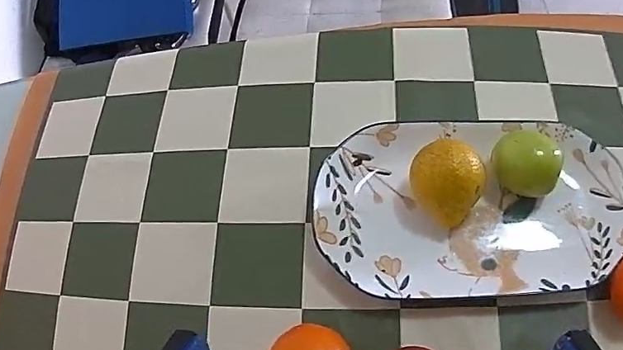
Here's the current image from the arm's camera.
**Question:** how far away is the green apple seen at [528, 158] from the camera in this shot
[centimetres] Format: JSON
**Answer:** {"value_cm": 39.3}

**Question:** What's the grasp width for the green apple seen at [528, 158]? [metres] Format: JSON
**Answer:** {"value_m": 0.058}

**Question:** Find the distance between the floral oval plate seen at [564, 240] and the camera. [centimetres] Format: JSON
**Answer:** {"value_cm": 41.1}

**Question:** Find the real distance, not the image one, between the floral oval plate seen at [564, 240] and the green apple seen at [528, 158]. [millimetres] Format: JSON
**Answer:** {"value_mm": 80}

